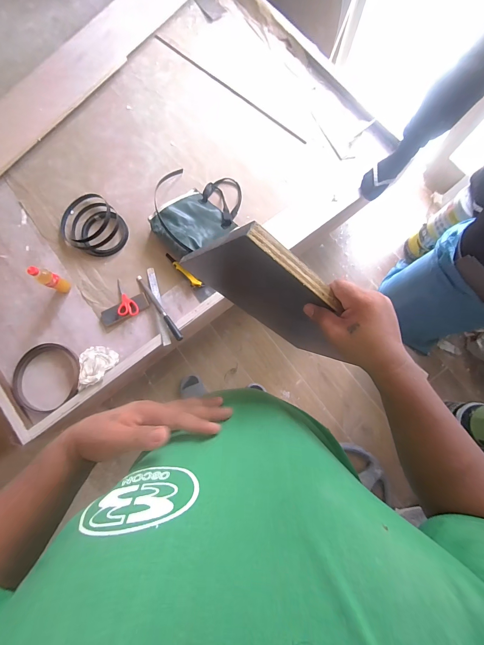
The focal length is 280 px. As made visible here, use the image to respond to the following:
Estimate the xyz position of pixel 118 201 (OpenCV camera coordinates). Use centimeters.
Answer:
(-50.0, -48.7, 114.8)

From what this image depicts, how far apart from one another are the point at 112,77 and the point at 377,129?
3.774ft

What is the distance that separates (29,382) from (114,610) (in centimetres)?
111.0

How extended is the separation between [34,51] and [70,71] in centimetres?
31.6

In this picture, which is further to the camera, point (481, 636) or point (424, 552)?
point (424, 552)

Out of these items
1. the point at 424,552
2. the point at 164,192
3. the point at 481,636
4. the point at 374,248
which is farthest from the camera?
the point at 374,248

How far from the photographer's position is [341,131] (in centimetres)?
119.6

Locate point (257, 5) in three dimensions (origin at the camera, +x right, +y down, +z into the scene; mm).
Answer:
(71, -1426, 1281)

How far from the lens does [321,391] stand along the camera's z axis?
4.389 ft

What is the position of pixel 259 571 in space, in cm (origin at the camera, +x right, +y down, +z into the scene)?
(1.1, 16.0, 18.2)

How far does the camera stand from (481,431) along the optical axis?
994mm

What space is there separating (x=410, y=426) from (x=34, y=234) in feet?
4.531

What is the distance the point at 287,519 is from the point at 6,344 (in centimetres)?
122.9

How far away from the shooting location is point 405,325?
4.144 ft

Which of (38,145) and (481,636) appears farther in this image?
(38,145)

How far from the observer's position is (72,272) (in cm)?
110.4

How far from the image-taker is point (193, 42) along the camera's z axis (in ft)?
4.154

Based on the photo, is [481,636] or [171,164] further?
[171,164]

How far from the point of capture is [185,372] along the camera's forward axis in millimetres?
1349

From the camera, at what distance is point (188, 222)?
1.080 m

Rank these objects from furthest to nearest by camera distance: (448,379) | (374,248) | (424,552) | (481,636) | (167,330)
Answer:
(374,248) → (448,379) → (167,330) → (424,552) → (481,636)

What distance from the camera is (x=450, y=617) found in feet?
0.550

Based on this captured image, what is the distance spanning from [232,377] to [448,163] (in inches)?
57.52
